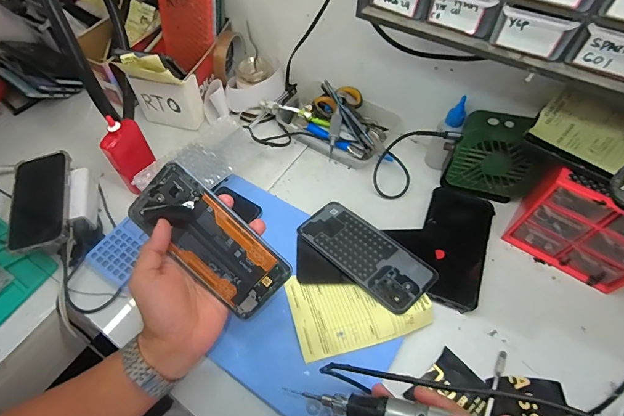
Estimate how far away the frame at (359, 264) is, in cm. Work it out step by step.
Edge pixels: (298, 228), (413, 305)
Real size across the line of sight ≈ 17.4 cm
Apparent size = √((413 − 298)² + (305 − 228)²) = 138 px
Focal length ≈ 360 px
Depth = focal length × real size ÷ apparent size = 360 × 17.4 ÷ 138 = 45.4 cm
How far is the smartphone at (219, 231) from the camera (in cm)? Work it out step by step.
Edge pixels: (148, 183), (271, 297)
Real size across the line of sight ≈ 17.2 cm
Apparent size = √((271 − 148)² + (297 − 183)²) = 168 px
Depth = focal length × real size ÷ apparent size = 360 × 17.2 ÷ 168 = 36.9 cm
